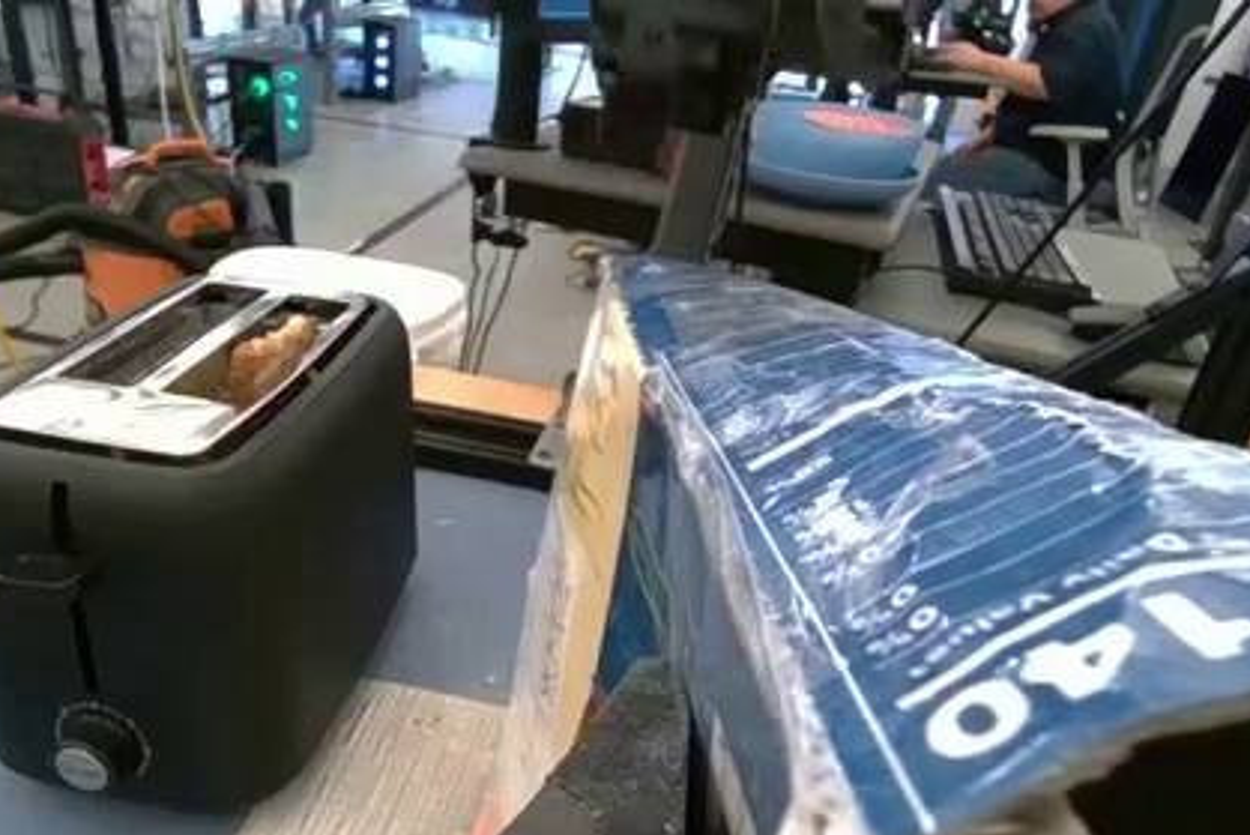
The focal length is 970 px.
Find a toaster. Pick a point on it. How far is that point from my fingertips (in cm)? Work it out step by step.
Where the fingertips would meet: pixel (686, 718), depth: about 11.0 cm
Toaster: pixel (174, 483), depth: about 34.6 cm
Ahead = object depth - fingertip depth = 34.6 - 11.0 = 23.6 cm
Right of the fingertips: about -16.1 cm
Down from the fingertips: about -4.2 cm
Straight-line distance = sqrt(ahead^2 + right^2 + down^2) = sqrt(23.6^2 + (-16.1)^2 + (-4.2)^2) = 28.9 cm
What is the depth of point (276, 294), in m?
0.51
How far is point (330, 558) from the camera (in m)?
0.43
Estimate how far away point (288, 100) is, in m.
4.13
